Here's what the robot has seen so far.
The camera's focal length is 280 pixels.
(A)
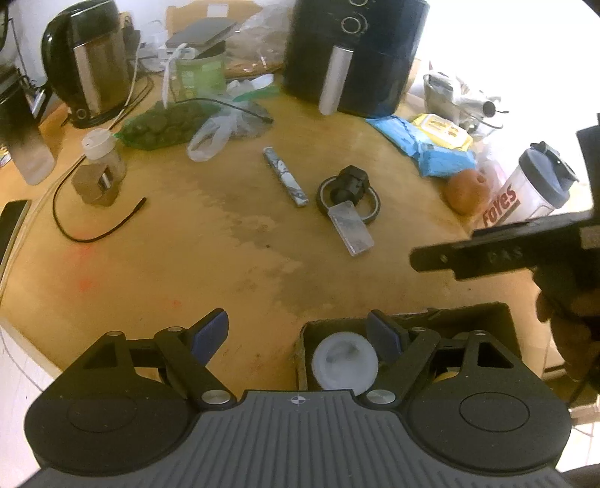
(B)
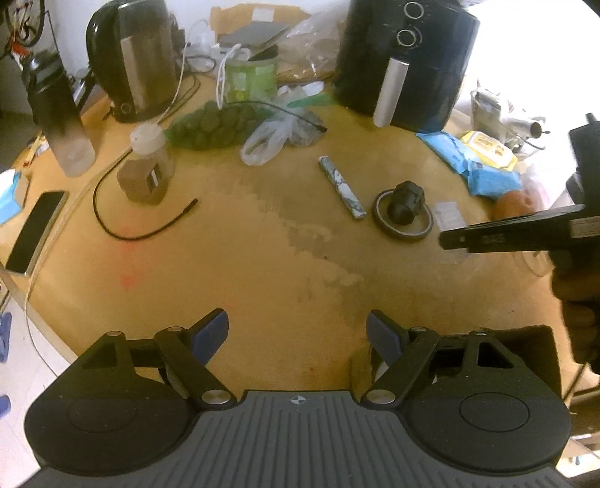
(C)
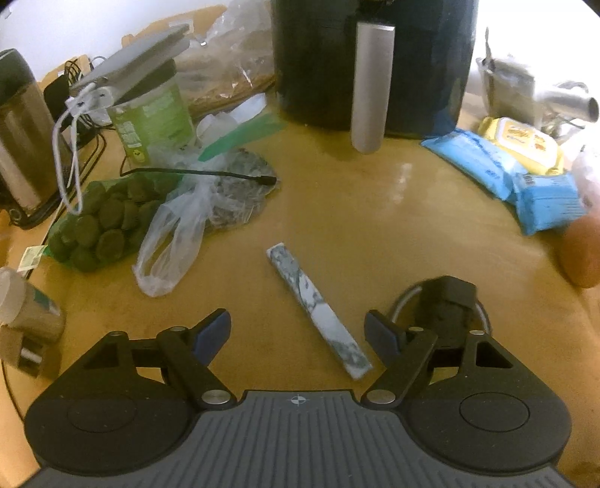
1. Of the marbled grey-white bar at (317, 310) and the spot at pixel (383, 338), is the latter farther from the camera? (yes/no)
no
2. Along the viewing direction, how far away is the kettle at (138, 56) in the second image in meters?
roughly 0.355 m
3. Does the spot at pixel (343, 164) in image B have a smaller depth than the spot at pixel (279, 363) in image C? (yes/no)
no
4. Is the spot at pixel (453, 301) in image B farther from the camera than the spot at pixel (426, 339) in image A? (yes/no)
yes
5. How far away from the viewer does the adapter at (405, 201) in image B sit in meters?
roughly 0.328 m
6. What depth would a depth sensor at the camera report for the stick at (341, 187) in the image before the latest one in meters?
roughly 0.367 m
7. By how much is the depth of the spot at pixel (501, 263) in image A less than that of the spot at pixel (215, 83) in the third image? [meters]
0.247 m
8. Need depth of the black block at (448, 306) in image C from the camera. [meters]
roughly 0.154 m
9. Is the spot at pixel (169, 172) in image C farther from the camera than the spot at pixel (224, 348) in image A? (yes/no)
no
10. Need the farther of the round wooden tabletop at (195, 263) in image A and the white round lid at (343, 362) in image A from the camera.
the round wooden tabletop
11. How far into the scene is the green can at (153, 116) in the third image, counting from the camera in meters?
roughly 0.251 m
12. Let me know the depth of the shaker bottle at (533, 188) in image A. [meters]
roughly 0.248 m
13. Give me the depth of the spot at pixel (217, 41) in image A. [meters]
roughly 0.368 m
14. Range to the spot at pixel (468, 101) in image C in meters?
roughly 0.396 m
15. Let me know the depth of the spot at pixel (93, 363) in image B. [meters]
roughly 0.068 m
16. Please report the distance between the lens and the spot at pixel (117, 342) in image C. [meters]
roughly 0.081 m
